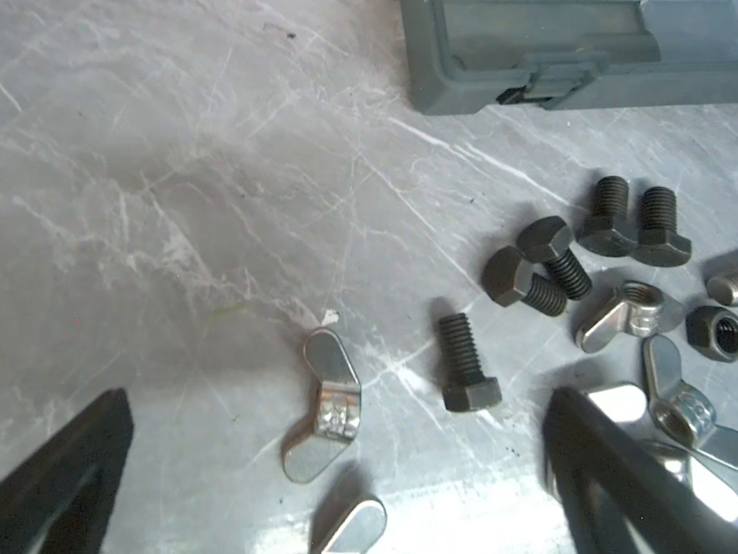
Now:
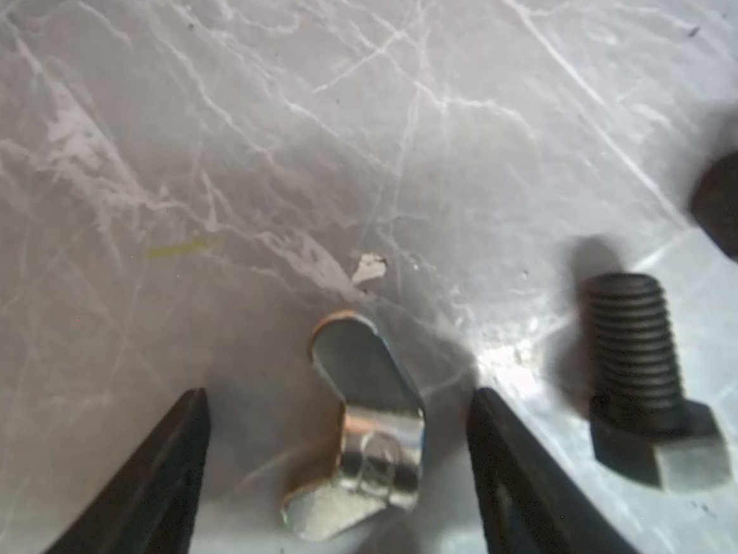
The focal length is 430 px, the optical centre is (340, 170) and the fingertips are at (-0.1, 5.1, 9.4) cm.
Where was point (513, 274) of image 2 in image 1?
[402, 318]
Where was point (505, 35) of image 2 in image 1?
[390, 201]
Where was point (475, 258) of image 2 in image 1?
[383, 310]
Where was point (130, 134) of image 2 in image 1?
[208, 248]
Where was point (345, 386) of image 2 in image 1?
[320, 371]
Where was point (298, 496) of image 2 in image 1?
[294, 449]
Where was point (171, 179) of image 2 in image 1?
[228, 271]
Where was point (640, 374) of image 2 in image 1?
[460, 357]
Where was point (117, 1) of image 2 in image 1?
[207, 183]
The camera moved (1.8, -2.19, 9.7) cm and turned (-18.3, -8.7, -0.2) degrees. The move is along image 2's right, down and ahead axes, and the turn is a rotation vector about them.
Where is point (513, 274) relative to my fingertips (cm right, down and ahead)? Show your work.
In image 1: (402, 318)
Lens distortion: small, but non-square pixels can throw off triangulation
Estimated depth ≈ 9.6 cm
Right of the camera = (x - centre x) × depth / focal length = (513 - 340) × 9.6 / 430 = 3.9 cm
Down from the camera = (y - centre y) × depth / focal length = (274 - 170) × 9.6 / 430 = 2.3 cm
From the fingertips = (right, down, depth) - fingertips = (3.9, 2.3, 9.6) - (-0.1, 5.1, 9.4) = (4.0, -2.8, 0.2) cm
Would the fingertips close on that exact spot? no
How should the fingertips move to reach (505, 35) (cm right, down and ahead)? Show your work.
In image 1: (390, 201)
Lens distortion: small
Without the rotation = (390, 201) rotated by (18.3, 8.7, 0.2) degrees = (461, 60)
Disparity in x = 461 - 505 = -44 px
Pixels from centre = 461 - 340 = 121 px
Depth = (focal length × move right - pixels from centre × move ahead) / disparity = (430 × 1.8 - 121 × 9.7) / (-44) = (774 - 1173.7) / (-44) = -399.7 / (-44) = 9.1 cm
Right of the camera ≈ 3.5 cm
Down from the camera ≈ -2.6 cm
From the fingertips = (right, down, depth) - fingertips = (3.5, -2.6, 9.1) - (-0.1, 5.1, 9.4) = (3.6, -7.7, -0.3) cm
Would the fingertips close on that exact spot? no
